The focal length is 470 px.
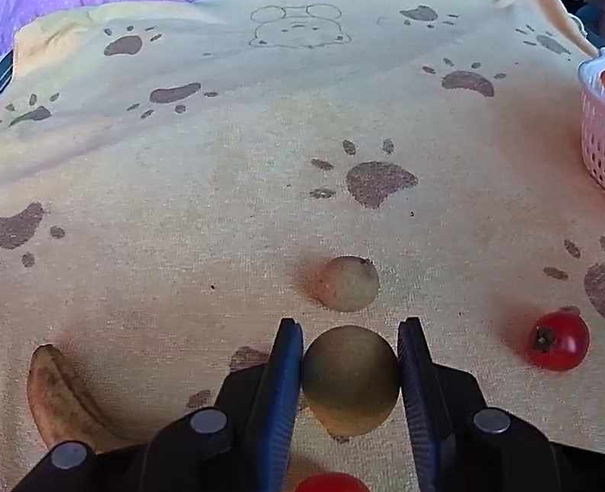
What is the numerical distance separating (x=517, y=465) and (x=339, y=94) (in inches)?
12.23

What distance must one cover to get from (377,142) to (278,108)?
75 millimetres

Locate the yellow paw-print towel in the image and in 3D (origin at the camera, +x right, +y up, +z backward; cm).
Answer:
(202,183), at (-6.2, 3.8, -28.4)

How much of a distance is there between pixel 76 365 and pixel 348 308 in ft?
0.448

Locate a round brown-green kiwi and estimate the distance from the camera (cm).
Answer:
(351,381), 11.5 cm

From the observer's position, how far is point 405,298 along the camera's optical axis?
9.02 inches

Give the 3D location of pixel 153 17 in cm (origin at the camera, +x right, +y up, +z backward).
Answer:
(-17.2, 24.8, -45.9)

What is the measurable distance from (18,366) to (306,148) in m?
0.220

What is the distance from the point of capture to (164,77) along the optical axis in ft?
1.236

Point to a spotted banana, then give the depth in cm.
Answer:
(65, 404), 16.8 cm

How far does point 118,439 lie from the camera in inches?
6.46

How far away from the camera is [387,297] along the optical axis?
0.230 meters

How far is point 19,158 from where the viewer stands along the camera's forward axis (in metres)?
0.308

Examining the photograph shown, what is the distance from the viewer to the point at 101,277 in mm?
240

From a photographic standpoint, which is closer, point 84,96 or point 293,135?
point 293,135

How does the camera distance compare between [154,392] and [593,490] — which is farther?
[154,392]

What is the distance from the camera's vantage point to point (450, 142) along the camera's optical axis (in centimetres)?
30.9

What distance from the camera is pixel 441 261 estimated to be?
24.4cm

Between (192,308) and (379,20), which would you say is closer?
(192,308)

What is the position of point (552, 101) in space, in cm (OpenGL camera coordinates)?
(21.1, 12.1, -34.3)
